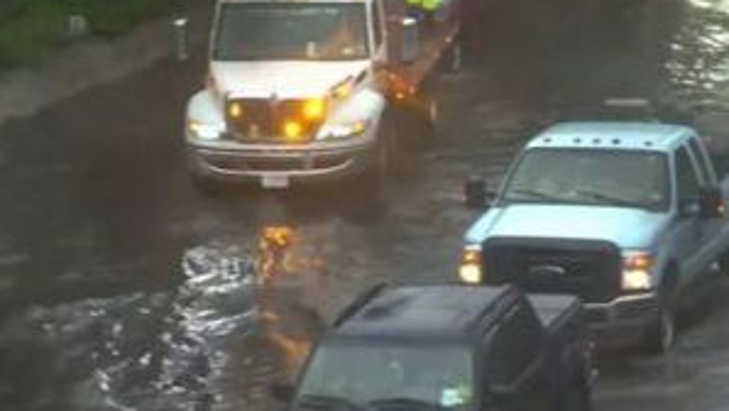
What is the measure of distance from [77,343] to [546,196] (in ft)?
12.7

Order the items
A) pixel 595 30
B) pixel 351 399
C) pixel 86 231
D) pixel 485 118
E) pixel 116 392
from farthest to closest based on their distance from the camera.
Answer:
pixel 595 30, pixel 485 118, pixel 86 231, pixel 116 392, pixel 351 399

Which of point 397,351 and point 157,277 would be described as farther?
point 157,277

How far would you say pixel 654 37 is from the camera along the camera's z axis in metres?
36.5

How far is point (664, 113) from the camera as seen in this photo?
26.3 metres

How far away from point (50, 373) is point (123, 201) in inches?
244

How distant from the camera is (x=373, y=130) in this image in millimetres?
26795

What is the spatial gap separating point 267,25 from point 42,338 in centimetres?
662

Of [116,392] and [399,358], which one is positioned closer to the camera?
[399,358]

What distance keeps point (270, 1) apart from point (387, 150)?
1.93 metres

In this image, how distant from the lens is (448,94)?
1278 inches

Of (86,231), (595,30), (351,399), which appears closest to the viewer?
(351,399)

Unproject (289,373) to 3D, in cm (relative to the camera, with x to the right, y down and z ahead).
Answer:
(-56, 127, 2066)

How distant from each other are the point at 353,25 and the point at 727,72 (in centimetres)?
798

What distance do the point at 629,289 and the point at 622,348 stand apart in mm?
522

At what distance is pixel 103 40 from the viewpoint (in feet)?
110

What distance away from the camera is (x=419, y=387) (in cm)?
1626

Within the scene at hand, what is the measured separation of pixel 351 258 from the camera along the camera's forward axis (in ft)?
79.7

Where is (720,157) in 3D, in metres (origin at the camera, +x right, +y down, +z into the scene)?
(3.09, -0.41, 23.48)

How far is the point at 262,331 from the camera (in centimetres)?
2182

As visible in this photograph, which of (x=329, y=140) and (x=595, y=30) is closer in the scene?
(x=329, y=140)

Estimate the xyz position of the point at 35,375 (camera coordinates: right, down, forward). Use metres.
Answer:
(-2.47, 1.27, 20.63)

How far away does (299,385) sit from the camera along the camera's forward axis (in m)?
16.5
